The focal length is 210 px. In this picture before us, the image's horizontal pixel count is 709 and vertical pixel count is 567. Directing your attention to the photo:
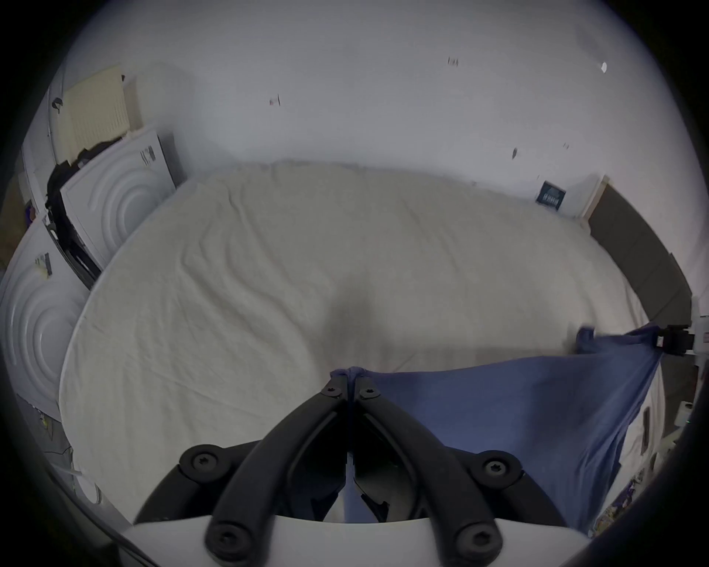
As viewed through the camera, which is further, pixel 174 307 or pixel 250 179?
pixel 250 179

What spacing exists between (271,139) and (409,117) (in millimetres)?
555

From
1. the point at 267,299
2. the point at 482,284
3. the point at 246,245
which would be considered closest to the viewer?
the point at 267,299

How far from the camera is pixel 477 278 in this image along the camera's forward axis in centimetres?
35.7

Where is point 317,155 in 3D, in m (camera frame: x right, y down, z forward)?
(-0.152, -0.526, 0.744)

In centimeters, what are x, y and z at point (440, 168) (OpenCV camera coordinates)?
(34.5, -47.1, 72.1)

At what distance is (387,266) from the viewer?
1.194 ft

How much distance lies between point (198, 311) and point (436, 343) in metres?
0.375

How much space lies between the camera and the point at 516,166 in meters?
0.627

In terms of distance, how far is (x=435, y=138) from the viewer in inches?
24.95

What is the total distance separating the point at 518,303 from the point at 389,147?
0.699 metres

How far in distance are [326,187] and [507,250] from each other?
0.510 metres

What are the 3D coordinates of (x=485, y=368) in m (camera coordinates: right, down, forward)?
(0.185, 0.120, 0.247)

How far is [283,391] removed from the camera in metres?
0.228

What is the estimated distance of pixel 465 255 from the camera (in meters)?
0.396

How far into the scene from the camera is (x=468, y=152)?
648mm

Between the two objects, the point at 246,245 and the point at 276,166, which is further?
the point at 276,166

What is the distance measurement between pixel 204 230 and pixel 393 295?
460 millimetres

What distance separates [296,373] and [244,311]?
12.8cm

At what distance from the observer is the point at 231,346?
25.6 cm

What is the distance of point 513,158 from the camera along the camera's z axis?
60.8cm

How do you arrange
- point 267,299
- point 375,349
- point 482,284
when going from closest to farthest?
1. point 375,349
2. point 267,299
3. point 482,284

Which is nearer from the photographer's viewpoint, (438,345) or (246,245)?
(438,345)
